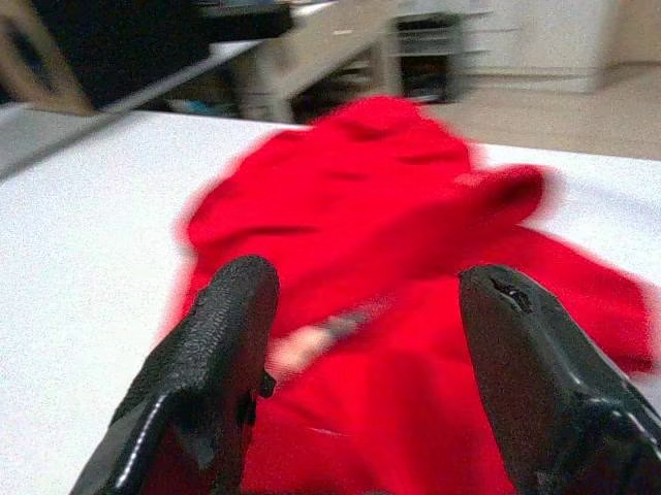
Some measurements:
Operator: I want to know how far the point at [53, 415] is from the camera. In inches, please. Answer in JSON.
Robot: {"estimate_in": 8.4}
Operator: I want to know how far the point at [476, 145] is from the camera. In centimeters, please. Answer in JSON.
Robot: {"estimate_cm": 35.6}
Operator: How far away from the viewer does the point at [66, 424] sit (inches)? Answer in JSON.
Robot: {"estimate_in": 8.2}
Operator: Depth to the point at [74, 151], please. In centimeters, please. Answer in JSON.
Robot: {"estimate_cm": 53.8}
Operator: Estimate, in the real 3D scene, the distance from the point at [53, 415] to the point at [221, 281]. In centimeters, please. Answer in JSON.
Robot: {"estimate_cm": 19.7}
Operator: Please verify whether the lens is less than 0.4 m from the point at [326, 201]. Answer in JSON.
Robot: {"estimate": true}
